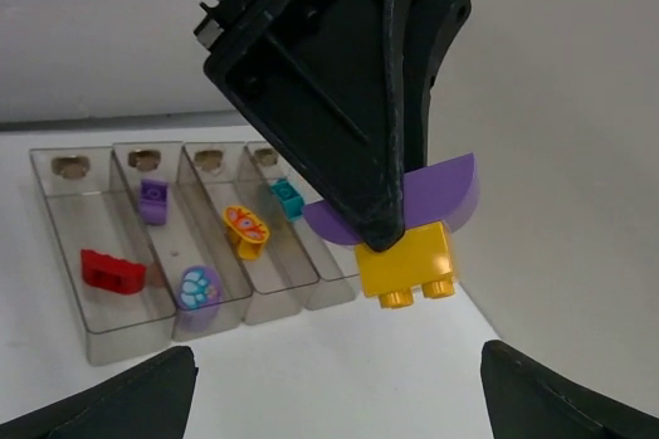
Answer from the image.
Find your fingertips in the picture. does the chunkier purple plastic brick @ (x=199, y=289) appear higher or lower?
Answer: higher
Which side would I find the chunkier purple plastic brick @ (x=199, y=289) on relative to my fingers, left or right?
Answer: left
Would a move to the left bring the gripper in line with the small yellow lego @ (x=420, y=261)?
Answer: no
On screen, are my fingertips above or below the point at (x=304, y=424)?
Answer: above
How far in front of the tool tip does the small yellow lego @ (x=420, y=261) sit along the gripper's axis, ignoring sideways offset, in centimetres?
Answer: 3.4 cm
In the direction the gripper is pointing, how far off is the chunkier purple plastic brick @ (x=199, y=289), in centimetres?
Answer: 24.7 cm
